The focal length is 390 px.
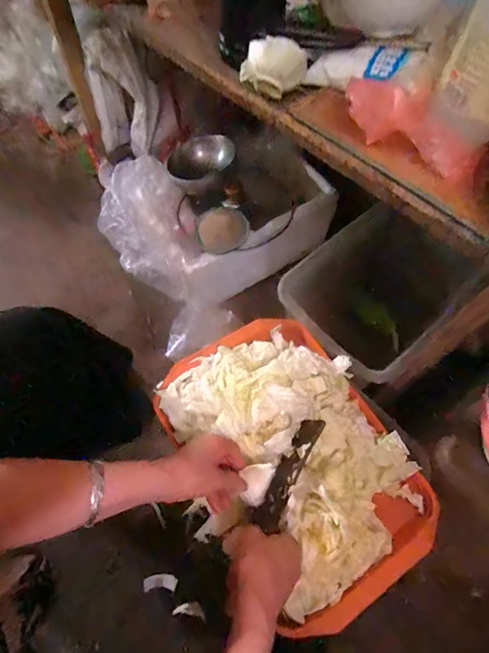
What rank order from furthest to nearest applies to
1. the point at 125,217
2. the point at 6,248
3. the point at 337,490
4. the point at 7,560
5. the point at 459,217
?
the point at 6,248 > the point at 125,217 > the point at 337,490 > the point at 459,217 > the point at 7,560

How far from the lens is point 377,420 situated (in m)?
0.62

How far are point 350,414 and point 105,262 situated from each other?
2.577 feet

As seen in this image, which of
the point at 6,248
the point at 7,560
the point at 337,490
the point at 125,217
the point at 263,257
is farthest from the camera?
the point at 6,248

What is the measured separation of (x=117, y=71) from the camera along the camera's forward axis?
2.690 feet

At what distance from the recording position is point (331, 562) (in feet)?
1.54

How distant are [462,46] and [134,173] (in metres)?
0.62

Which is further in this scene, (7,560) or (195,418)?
(195,418)

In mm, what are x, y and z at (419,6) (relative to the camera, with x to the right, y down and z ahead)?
(212, -387, 471)

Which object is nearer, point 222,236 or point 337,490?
point 337,490

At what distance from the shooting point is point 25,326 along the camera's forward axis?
0.45 metres

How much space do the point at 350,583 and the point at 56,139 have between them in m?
1.25

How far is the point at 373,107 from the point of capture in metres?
0.41

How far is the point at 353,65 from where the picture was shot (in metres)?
0.46

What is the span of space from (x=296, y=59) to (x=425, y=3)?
0.611 ft

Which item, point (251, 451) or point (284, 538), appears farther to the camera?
point (251, 451)

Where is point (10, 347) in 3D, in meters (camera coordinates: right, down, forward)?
(-0.271, 0.025, 0.451)

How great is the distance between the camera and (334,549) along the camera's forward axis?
0.48m

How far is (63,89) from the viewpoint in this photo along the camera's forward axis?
1045 mm

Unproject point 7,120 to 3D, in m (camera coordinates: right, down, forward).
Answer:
(-0.682, -0.593, 1.122)

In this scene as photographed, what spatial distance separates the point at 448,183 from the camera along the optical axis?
40.4 cm

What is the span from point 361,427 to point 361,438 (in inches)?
0.83

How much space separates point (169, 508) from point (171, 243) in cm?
48.3
